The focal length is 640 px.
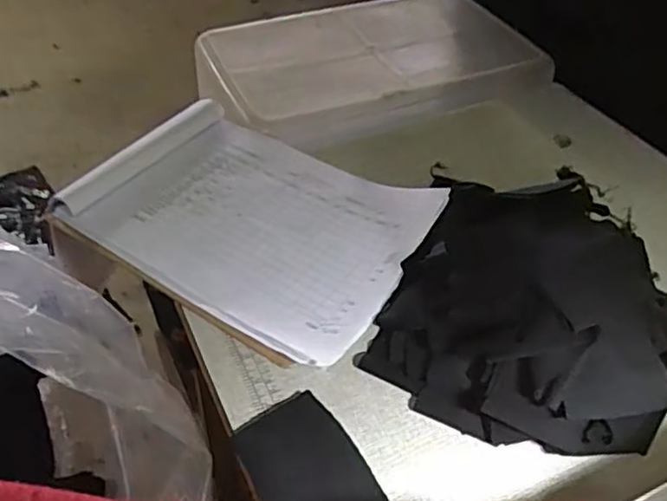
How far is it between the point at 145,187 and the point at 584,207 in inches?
16.83

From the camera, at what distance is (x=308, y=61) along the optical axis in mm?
847

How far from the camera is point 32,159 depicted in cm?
220.3

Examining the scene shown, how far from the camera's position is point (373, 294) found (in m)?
0.544

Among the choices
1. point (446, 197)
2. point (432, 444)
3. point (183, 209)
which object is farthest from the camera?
point (183, 209)

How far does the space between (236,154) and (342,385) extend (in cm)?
31.6

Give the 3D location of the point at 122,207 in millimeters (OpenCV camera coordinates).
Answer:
(-213, -43, 642)

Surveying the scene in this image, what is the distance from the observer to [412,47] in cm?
85.7

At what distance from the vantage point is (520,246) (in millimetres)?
445

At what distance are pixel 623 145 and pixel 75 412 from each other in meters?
0.687

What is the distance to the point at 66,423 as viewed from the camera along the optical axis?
73.4cm

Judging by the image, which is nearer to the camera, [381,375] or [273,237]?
[381,375]

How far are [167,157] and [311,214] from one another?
0.593ft

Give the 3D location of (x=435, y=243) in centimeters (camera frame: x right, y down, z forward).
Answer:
(8.6, -0.6, 53.8)

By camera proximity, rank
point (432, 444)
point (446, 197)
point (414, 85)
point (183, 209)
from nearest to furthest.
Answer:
point (432, 444)
point (446, 197)
point (183, 209)
point (414, 85)

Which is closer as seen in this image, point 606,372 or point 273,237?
point 606,372

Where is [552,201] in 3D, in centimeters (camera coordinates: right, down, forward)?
(15.6, -3.5, 45.3)

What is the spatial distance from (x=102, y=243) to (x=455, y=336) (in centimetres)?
35.0

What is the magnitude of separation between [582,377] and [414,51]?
1.871 feet

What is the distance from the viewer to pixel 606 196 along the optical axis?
1.533ft

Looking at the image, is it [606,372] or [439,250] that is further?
[439,250]

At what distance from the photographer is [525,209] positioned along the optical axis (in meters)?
0.460

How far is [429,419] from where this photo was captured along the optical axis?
467mm
